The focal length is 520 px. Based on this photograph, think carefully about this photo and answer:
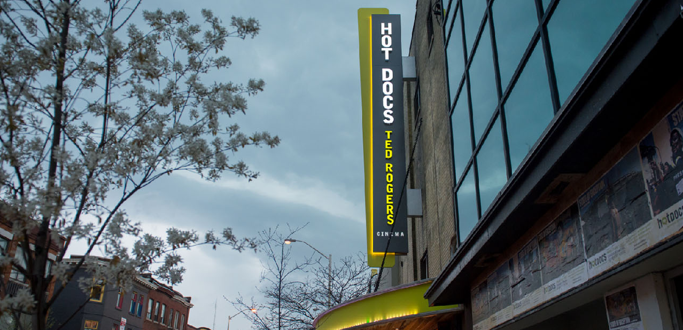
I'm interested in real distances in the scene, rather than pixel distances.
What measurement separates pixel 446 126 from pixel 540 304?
23.7 ft

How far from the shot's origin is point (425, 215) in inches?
692

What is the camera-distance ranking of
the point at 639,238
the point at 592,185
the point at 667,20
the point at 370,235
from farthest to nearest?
the point at 370,235 → the point at 592,185 → the point at 639,238 → the point at 667,20

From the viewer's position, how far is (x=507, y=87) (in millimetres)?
8178

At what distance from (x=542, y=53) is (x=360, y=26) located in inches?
619

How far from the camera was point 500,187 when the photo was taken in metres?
8.53

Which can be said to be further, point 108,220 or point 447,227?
point 447,227

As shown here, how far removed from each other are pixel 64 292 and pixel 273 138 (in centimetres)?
4228

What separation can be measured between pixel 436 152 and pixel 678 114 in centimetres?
1069

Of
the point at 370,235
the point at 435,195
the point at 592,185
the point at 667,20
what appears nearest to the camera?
the point at 667,20

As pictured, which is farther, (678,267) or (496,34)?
(496,34)

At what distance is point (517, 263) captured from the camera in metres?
8.22

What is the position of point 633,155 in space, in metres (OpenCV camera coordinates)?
(2.82, -0.09, 5.04)

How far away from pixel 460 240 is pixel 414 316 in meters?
2.33

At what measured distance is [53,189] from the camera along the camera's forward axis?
448 centimetres

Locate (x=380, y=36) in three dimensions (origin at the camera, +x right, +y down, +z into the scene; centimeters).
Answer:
(155, -516, 2077)

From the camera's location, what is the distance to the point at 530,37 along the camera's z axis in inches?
286

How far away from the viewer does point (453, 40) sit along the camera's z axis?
1231cm

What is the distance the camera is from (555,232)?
6.83 meters

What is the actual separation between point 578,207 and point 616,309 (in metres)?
1.22

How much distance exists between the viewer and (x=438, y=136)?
48.9 ft

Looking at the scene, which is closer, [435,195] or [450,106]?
[450,106]

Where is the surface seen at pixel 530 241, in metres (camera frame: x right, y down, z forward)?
(2.80, 1.13, 7.68)
